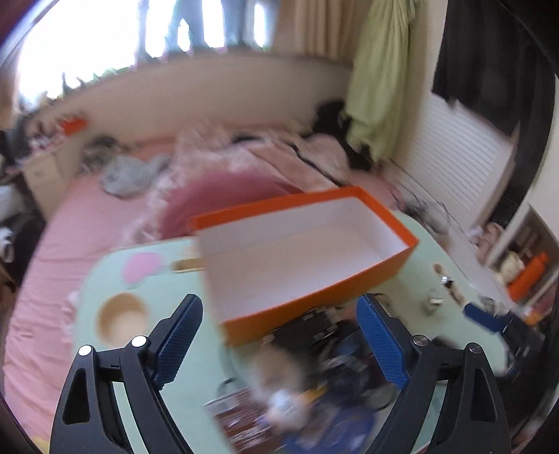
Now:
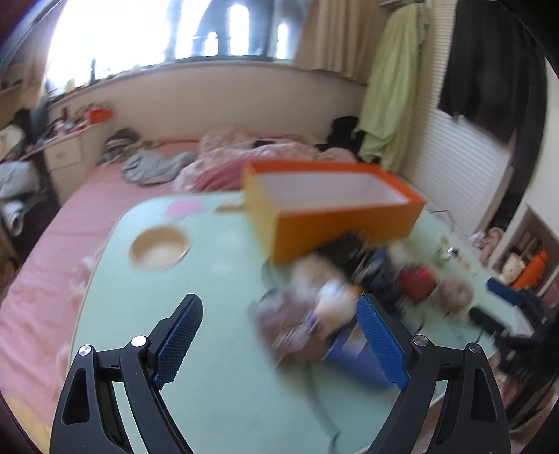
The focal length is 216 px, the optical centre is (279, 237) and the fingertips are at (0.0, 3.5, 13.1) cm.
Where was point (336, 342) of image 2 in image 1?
[290, 440]
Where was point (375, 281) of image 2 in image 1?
[339, 376]
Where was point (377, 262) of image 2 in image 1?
[343, 357]
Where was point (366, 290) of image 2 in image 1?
[324, 391]
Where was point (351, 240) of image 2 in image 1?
[318, 316]
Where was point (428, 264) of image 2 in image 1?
[415, 312]
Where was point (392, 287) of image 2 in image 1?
[358, 379]
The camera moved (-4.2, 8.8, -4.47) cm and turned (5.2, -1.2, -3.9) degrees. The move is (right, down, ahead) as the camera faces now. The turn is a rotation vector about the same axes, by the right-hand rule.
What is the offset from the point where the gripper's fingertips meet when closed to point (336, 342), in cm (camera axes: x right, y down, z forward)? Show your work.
Match in image 1: (290, 440)
Lens distortion: too large to triangulate
Depth: about 14.1 cm
Right of the camera: about 4.2 cm
Down from the camera: about 7.6 cm
Offset = (right, down, depth) - fingertips = (4.2, 7.6, 14.1) - (0.0, 3.5, 13.1) = (4.2, 4.1, 1.0) cm
Between the fingers? no
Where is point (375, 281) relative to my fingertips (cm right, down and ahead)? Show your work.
Match in image 1: (339, 376)
Lens distortion: too large to triangulate
Depth: about 17.9 cm
Right of the camera: about 8.7 cm
Down from the camera: about 3.9 cm
Offset = (right, down, depth) - fingertips = (8.7, 3.9, 17.9) - (0.0, 3.5, 13.1) = (8.7, 0.4, 4.8) cm
Between the fingers? no
